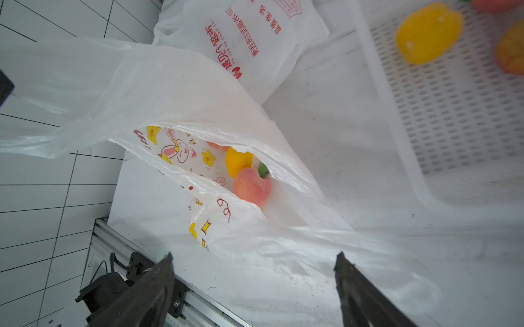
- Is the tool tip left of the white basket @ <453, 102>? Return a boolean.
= True
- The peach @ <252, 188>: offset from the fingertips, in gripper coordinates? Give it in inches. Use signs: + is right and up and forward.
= [-0.3, -3.7, 8.1]
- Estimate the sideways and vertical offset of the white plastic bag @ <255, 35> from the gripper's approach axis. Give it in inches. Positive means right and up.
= [-0.1, 5.7]
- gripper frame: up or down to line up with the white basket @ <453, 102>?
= up
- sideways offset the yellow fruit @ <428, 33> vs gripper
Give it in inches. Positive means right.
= 9.3
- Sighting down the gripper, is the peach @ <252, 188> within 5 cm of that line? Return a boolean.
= False
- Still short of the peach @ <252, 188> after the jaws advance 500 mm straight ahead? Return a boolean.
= False
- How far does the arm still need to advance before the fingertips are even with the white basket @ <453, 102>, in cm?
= 22.4
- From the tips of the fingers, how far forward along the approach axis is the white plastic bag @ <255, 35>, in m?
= 0.421
